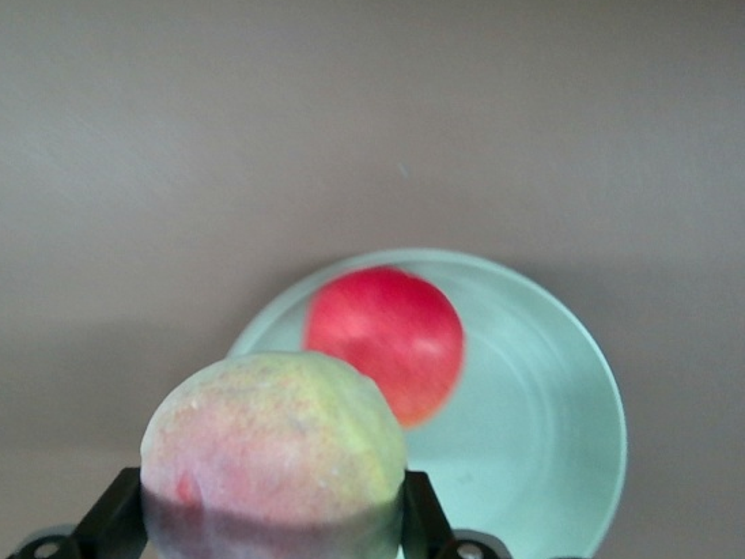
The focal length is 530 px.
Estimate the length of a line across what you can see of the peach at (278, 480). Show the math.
Physical size: about 7.2 cm
Edges: (142, 480), (401, 480)
Size in pixels = 401 - 142 = 259 px
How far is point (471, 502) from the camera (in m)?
0.308
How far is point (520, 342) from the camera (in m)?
0.290
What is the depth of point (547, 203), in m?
0.290
